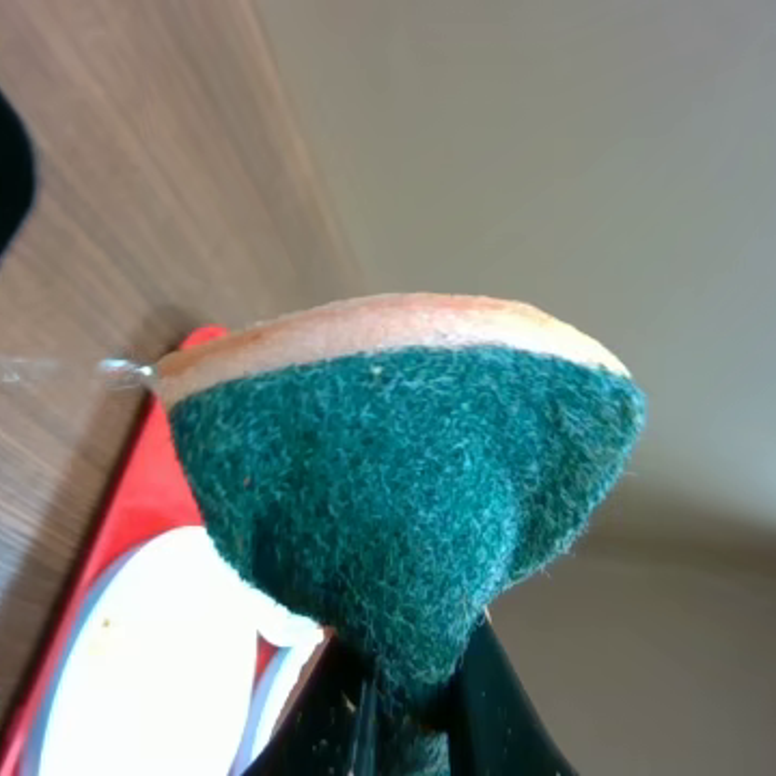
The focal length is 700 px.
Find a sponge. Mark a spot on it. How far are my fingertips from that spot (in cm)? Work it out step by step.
Where the fingertips would meet: pixel (409, 638), depth ~ 9.5 cm
Sponge: pixel (408, 427), depth ~ 7.5 cm
Ahead = object depth - fingertip depth = 7.5 - 9.5 = -2.0 cm
Right of the fingertips ~ 0.0 cm
Down from the fingertips ~ -3.0 cm
Total distance = sqrt(ahead**2 + right**2 + down**2) = sqrt((-2.0)**2 + 0.0**2 + (-3.0)**2) = 3.6 cm
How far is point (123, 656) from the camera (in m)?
0.357
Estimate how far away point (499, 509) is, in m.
0.080
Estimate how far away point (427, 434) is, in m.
0.076
